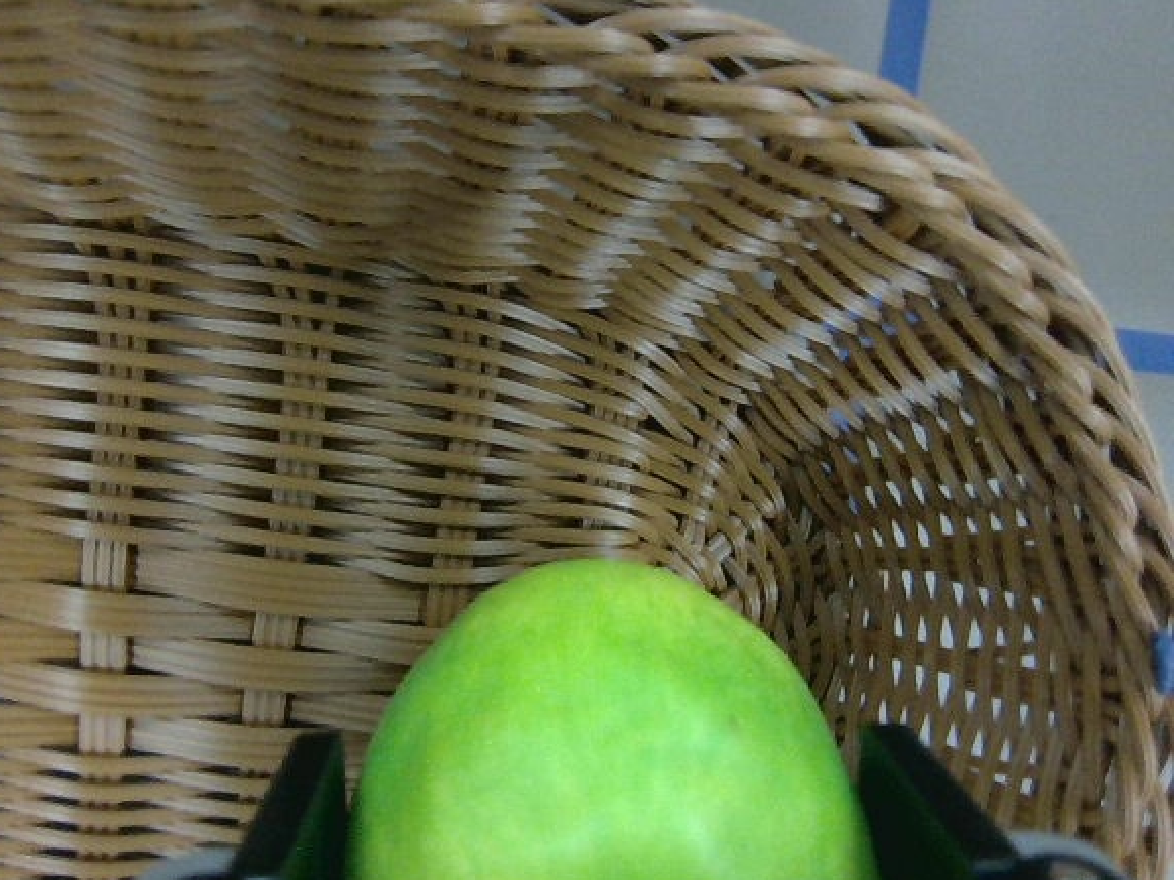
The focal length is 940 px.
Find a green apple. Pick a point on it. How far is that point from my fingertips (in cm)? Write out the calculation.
Where the fingertips would meet: at (599, 765), depth ≈ 16.0 cm
Green apple: at (602, 742), depth ≈ 13.5 cm
Forward = object depth - fingertip depth = 13.5 - 16.0 = -2.5 cm
Right of the fingertips ≈ -0.1 cm
Down from the fingertips ≈ -1.3 cm
Straight-line distance = √(forward² + right² + down²) = √((-2.5)² + (-0.1)² + (-1.3)²) = 2.8 cm
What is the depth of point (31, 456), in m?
0.178
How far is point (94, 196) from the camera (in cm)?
17.1
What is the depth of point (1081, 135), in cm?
22.9
